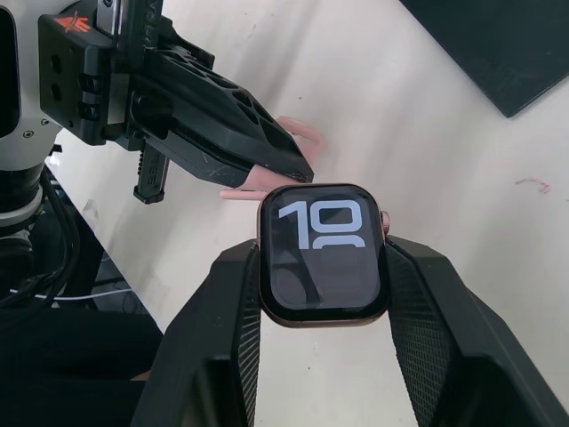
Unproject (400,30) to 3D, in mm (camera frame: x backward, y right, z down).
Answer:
(-180, 61, -94)

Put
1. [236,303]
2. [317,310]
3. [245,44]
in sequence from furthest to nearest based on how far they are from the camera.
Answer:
[245,44] > [317,310] > [236,303]

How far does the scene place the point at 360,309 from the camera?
0.090m

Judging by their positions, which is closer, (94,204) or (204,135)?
(204,135)

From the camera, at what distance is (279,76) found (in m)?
0.233

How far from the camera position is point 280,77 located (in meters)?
0.232

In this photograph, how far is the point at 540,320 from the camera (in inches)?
4.79

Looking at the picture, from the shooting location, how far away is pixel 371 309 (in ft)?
0.291

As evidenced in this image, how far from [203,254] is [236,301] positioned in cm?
18.9

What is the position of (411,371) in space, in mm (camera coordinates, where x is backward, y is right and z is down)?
(-77, 28, 35)

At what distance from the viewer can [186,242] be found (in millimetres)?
267

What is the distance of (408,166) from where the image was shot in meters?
0.164

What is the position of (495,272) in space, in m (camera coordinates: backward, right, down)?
(-0.133, 0.082, 0.023)

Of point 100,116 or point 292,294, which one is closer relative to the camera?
point 292,294

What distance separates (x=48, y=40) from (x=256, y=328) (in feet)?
0.405

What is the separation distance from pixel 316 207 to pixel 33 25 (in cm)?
12.3

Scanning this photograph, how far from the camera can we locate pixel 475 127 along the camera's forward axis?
0.488 feet

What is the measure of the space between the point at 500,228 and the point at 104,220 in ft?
1.179

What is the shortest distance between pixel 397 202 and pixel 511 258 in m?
0.051

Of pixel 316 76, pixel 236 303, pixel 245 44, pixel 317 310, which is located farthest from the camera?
pixel 245 44

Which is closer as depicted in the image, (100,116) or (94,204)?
(100,116)

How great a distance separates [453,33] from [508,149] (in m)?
0.060

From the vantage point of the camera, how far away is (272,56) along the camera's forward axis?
240 mm
